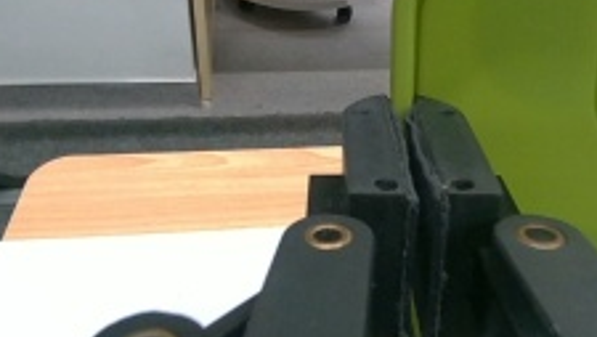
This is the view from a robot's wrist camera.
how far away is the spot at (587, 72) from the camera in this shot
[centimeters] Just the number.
12.0
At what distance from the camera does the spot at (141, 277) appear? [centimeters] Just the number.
31.5
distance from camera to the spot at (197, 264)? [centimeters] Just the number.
32.3
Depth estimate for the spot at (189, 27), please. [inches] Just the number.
53.4
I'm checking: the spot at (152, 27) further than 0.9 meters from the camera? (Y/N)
Y.
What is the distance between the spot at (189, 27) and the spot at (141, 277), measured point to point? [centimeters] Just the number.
112.7
